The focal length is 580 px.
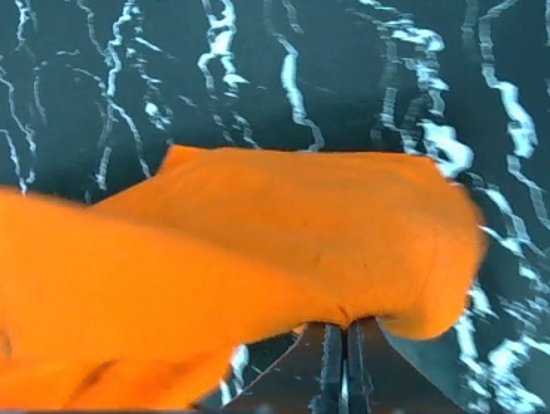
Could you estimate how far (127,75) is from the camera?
0.40 meters

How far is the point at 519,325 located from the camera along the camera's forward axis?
35.5 cm

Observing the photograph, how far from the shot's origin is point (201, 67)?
0.40m

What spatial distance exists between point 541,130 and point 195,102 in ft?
0.76

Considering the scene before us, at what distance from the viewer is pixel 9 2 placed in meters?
0.42

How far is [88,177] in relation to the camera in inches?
15.45

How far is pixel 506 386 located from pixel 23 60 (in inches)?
14.91

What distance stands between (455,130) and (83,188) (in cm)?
24.5

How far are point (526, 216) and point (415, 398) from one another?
1.052ft

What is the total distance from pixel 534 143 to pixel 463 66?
0.07m

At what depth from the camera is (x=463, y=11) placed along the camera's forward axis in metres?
0.39

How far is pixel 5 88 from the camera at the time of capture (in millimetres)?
407

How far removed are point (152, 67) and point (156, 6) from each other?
0.04m

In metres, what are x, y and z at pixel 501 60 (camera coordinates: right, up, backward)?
(0.155, 0.100, -0.386)

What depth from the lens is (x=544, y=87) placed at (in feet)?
1.25

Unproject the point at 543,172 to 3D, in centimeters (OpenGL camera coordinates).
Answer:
(17.9, 2.4, -37.0)

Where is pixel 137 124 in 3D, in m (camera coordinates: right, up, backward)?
(-0.088, 0.053, -0.396)

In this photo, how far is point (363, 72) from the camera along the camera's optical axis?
0.39 meters
